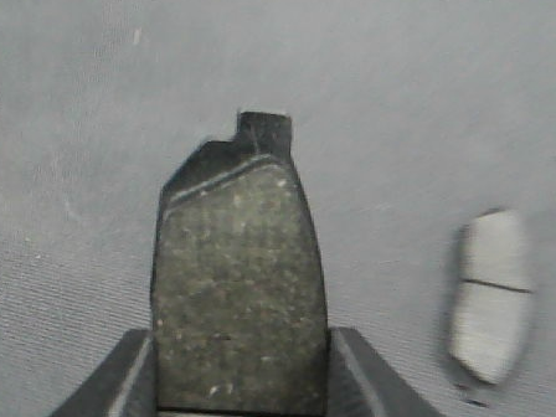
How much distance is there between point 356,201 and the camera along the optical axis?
387 millimetres

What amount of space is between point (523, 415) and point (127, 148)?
0.932ft

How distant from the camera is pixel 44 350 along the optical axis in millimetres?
343

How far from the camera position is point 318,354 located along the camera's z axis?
0.119 m

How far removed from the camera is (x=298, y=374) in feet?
0.390

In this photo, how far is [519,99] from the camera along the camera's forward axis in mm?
425

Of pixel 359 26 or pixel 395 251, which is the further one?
pixel 359 26

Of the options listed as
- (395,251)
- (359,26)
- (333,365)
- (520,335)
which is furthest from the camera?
(359,26)

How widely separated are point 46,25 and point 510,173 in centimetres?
35.3

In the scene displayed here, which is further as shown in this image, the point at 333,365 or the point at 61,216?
the point at 61,216

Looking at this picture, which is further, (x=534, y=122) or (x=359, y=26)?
(x=359, y=26)

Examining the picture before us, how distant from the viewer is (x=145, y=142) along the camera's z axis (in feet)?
1.356

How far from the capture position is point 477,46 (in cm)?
45.0

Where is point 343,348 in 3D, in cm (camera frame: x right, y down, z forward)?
(1.2, 2.6, 11.4)

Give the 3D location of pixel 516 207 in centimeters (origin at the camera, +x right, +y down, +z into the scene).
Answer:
(14.4, 0.0, 38.3)

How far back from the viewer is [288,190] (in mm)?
121

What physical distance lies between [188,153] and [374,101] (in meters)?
0.132

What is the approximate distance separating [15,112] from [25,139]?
2.7 centimetres

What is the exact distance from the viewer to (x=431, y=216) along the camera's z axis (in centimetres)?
38.1

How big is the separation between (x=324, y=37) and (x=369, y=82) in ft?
0.174

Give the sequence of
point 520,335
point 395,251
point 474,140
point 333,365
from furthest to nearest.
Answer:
point 474,140, point 395,251, point 520,335, point 333,365

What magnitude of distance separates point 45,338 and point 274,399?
10.50 inches

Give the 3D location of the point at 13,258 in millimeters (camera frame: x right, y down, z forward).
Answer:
(-164, 31, 372)
